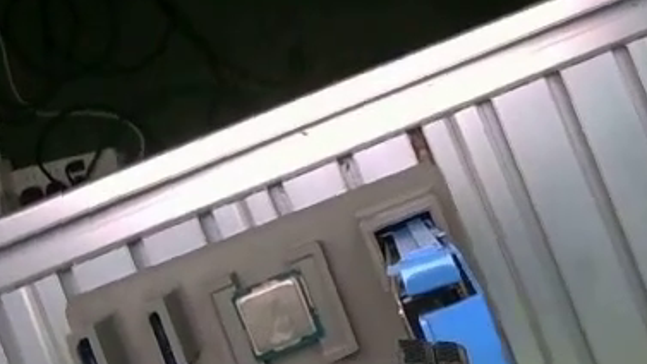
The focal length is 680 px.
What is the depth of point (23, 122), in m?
1.185
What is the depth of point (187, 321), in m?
0.342
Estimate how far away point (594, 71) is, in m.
0.365
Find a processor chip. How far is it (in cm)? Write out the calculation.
Location: (275, 308)
Endpoints: (264, 282), (289, 350)
Size in pixels = √((289 − 264)² + (350 − 282)²) = 72 px
Actual size ≈ 3.6 cm
Depth = focal length × actual size / size in pixels = 680 × 3.6 / 72 = 34.0 cm
